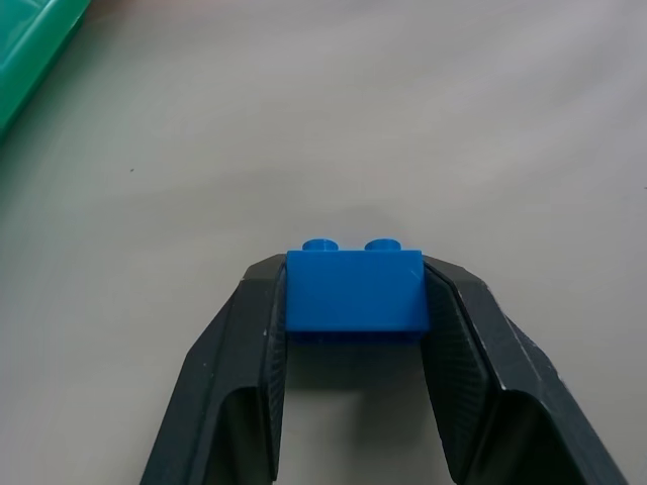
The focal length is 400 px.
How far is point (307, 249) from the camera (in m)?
0.11
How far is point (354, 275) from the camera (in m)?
0.09
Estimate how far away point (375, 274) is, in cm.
9.1
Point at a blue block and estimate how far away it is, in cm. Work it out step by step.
Pixel: (347, 292)
Edges: (357, 250), (357, 333)
Size in the image = 333 − 250 = 83 px
True size ≈ 1.9 cm
Distance from the camera = focal length × true size ÷ size in the image = 400 × 1.9 ÷ 83 = 9.2 cm
